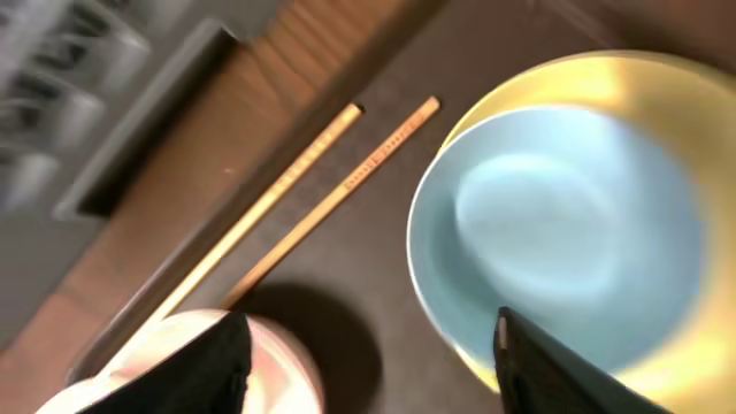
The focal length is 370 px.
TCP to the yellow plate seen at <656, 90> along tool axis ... 12 centimetres
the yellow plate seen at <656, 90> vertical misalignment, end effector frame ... up: 5 centimetres
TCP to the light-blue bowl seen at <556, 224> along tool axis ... 10 centimetres
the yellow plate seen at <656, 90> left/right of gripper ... right
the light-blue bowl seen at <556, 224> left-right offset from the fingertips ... right: 10 centimetres
